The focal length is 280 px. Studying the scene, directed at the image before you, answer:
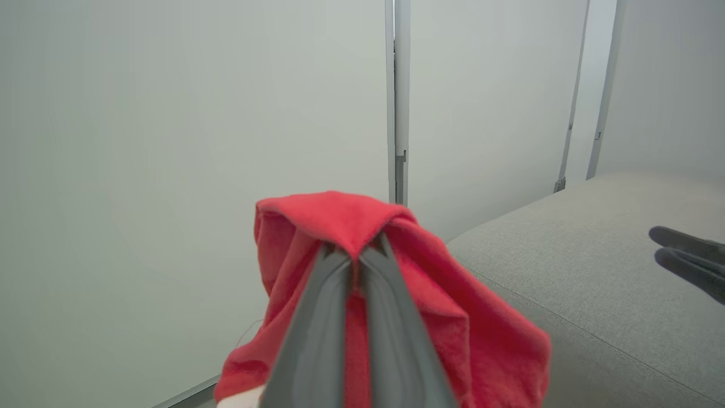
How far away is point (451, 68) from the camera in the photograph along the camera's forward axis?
2.665 ft

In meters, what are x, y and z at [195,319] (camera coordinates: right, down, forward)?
(-0.355, 0.263, 0.577)

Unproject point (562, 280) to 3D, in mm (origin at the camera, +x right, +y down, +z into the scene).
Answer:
(322, 137, 440)

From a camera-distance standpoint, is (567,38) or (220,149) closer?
(220,149)

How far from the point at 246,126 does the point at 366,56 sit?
324 millimetres

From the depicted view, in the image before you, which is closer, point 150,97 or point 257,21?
point 150,97

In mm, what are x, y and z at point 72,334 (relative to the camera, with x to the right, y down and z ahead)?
(-512, 245, 456)

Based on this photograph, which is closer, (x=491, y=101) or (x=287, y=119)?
(x=287, y=119)

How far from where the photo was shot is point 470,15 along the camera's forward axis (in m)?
0.796

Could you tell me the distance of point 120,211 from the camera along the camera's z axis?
460 mm

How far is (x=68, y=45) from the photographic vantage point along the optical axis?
1.224ft

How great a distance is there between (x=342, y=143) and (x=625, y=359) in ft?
2.009

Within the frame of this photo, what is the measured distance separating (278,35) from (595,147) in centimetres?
139.1

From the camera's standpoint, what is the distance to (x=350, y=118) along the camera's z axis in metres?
0.672

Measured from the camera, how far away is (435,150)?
869 millimetres

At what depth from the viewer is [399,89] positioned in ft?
2.430

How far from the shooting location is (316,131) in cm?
63.0

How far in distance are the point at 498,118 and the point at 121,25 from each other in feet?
3.460

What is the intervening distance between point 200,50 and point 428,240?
550 mm

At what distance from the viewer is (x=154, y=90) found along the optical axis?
1.467ft

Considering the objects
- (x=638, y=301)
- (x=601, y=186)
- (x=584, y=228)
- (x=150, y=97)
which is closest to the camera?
(x=638, y=301)

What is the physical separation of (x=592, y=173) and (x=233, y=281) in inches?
60.17

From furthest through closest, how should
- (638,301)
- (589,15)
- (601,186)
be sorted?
(589,15)
(601,186)
(638,301)
